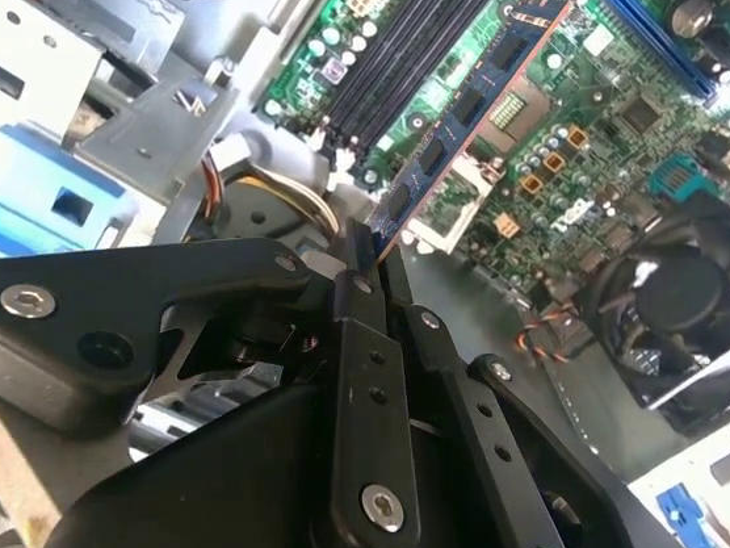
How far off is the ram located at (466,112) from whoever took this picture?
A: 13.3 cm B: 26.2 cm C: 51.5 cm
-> A
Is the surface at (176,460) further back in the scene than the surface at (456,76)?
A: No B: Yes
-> A
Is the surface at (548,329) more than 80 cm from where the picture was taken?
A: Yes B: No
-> B
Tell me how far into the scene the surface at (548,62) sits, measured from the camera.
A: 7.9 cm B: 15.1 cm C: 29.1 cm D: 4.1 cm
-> C
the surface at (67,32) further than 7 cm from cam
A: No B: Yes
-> B
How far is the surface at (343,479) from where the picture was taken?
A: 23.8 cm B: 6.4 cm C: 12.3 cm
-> B
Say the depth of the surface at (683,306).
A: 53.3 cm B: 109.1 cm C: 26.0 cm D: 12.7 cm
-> C
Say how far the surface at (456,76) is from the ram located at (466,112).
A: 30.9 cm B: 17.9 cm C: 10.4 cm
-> B
